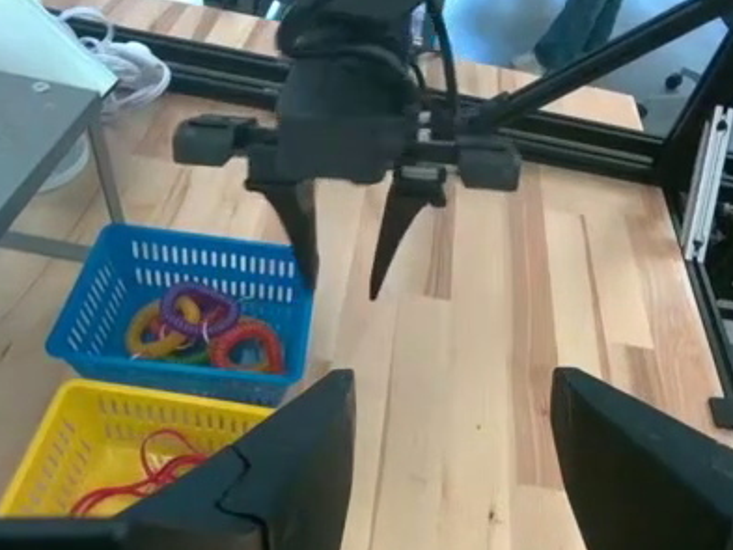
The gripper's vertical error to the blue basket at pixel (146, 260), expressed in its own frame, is 8 cm down.
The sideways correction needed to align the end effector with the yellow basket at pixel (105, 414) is 19 cm left.
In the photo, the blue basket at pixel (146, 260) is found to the left of the gripper.
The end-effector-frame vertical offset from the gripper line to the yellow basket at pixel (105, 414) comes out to 14 cm down.
